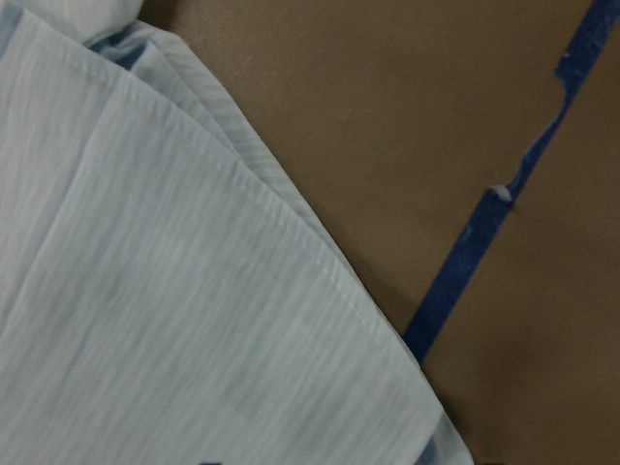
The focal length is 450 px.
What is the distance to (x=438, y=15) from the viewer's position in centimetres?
15.4

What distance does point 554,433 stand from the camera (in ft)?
0.478

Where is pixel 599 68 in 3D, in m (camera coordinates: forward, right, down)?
(0.145, 0.094, -0.053)

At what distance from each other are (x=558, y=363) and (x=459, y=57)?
10.7 centimetres

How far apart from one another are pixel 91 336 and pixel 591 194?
18.3 cm

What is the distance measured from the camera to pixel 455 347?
151 millimetres

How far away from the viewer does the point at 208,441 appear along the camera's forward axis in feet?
0.527

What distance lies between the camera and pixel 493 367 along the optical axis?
149 mm

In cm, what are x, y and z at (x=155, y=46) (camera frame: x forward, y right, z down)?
(16.7, -5.8, -6.9)

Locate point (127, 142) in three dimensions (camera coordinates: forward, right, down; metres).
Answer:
(0.167, -0.068, -0.033)

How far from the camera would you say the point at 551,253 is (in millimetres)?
147

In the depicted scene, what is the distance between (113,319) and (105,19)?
11.4 cm

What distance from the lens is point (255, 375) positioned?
15.9 centimetres

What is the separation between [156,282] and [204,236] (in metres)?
0.025

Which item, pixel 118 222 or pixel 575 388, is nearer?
pixel 575 388

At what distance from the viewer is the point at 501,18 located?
0.151 meters

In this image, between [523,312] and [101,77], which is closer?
[523,312]

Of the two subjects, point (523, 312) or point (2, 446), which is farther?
point (2, 446)

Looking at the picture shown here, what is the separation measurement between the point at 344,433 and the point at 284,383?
0.086 feet

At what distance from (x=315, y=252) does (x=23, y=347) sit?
12.0cm

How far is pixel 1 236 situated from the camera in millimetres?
175
